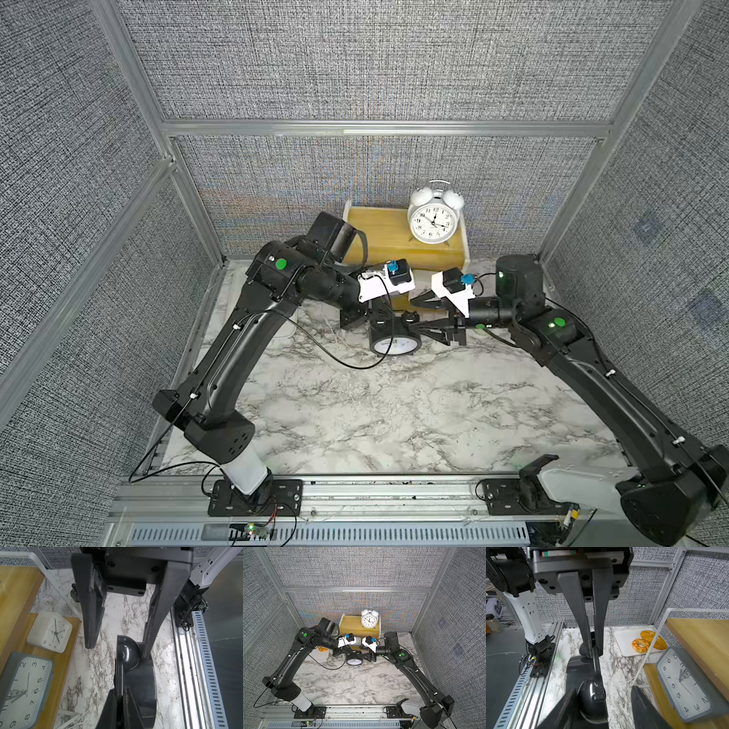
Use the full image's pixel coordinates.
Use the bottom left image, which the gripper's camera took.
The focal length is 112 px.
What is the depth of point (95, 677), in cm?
43.5
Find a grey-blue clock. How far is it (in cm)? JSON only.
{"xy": [19, 690], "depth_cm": 23.8}
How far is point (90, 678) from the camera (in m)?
0.434
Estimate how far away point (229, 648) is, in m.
0.445
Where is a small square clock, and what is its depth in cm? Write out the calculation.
Position in the image: (50, 631)
Edge pixels: (44, 648), (57, 613)
Size in the image = sqrt((57 - 44)^2 + (648 - 613)^2) = 37 px
True size: about 8.2 cm
Depth = focal length * true size / size in the image = 112 * 8.2 / 37 = 24.8 cm
